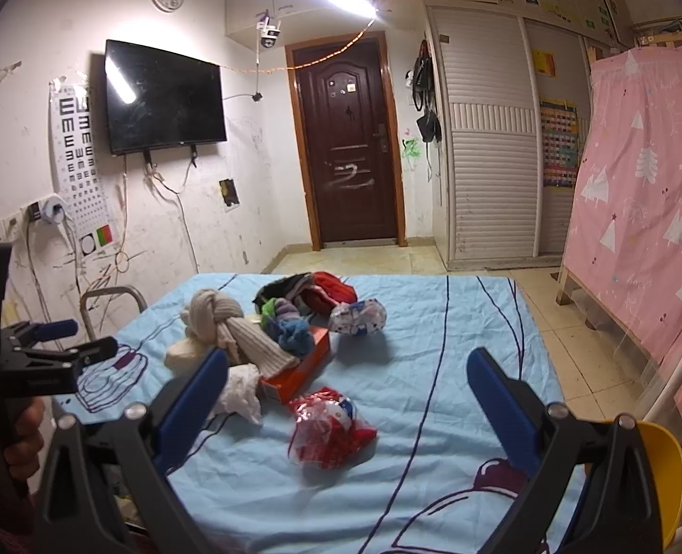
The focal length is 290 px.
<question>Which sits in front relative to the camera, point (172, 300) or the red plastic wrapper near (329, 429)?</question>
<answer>The red plastic wrapper near (329, 429).</answer>
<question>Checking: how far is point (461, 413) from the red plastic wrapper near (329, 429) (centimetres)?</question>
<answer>They're about 10.7 centimetres apart.</answer>
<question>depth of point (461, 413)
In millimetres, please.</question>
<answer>199 millimetres or so.</answer>
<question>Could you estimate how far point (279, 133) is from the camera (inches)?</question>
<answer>Close to 94.1 inches.</answer>
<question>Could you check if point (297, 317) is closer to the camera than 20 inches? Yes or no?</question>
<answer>yes</answer>
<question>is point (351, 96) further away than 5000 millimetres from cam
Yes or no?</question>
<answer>no</answer>
